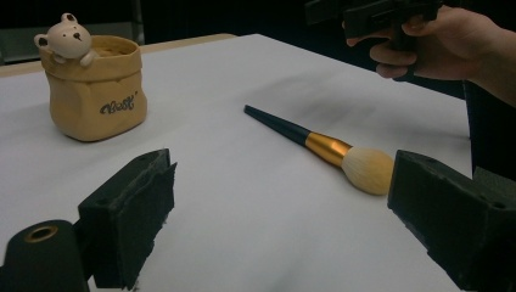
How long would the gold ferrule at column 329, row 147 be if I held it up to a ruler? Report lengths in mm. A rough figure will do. 41
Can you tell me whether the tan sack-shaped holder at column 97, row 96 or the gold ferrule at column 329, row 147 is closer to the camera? tan sack-shaped holder
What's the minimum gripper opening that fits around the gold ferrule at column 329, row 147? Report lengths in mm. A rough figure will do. 22
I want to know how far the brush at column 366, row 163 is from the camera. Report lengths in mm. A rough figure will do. 235
